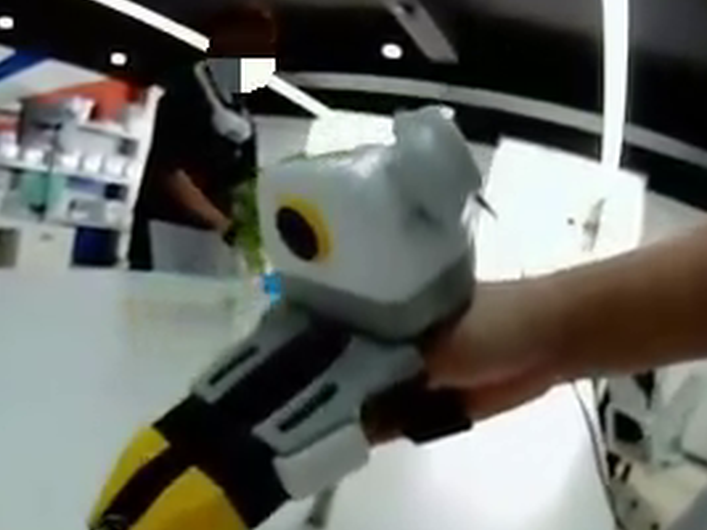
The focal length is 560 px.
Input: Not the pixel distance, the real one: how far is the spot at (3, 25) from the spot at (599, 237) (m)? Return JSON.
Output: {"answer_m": 5.64}
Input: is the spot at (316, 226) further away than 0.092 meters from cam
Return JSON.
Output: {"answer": true}
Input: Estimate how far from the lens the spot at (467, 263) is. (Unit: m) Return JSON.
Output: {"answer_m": 0.22}
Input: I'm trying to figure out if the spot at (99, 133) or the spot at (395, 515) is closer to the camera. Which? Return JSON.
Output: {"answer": "spot at (395, 515)"}
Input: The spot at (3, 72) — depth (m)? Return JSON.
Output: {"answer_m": 4.28}
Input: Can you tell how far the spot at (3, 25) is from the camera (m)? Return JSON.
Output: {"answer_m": 4.13}
